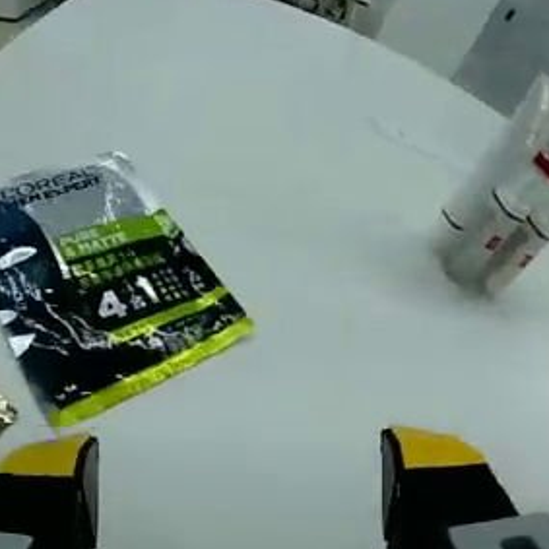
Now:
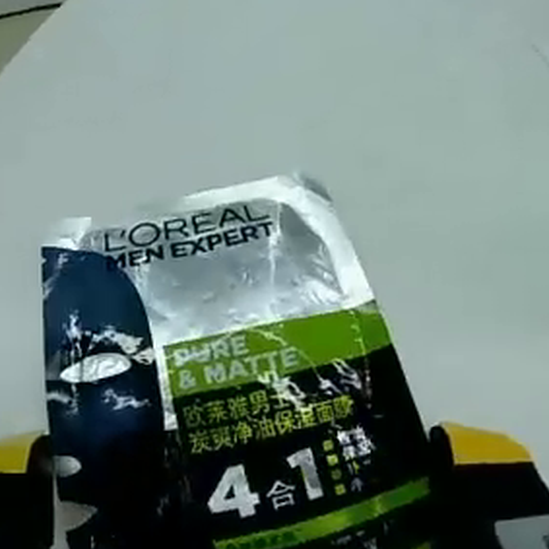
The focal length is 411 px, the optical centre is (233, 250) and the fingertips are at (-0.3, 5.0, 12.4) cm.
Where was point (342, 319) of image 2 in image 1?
[149, 219]
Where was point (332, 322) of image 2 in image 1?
[144, 220]
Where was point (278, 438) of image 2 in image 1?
[127, 274]
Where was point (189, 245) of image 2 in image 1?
[53, 191]
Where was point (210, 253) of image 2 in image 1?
[67, 194]
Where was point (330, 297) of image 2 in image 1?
[141, 210]
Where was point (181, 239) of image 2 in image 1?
[48, 189]
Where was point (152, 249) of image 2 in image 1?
[32, 195]
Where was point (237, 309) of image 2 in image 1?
[89, 217]
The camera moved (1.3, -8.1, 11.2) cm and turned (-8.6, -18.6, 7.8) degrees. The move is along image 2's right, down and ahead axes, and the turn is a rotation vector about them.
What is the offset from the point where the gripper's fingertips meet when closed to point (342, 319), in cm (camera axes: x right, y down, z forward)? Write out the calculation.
Match in image 1: (149, 219)
Lens distortion: small
Corrected for the turn = (149, 219) rotated by (8.6, 18.6, -7.8) degrees = (276, 159)
Disparity in y = 159 - 319 = -160 px
Pixels from centre = 159 - 250 = -91 px
Depth = (focal length · move down - pixels from centre · move ahead) / disparity = (411 · (-8.1) - (-91) · 11.2) / (-160) = (-3329.1 - (-1019.2)) / (-160) = -2309.9 / (-160) = 14.4 cm
Right of the camera = (x - centre x) · depth / focal length = (342 - 233) · 14.4 / 411 = 3.8 cm
Down from the camera = (y - centre y) · depth / focal length = (319 - 250) · 14.4 / 411 = 2.4 cm
From the fingertips = (right, down, depth) - fingertips = (3.8, 2.4, 14.4) - (-0.3, 5.0, 12.4) = (4.1, -2.6, 2.0) cm
Would closing now pinch that exact spot? no
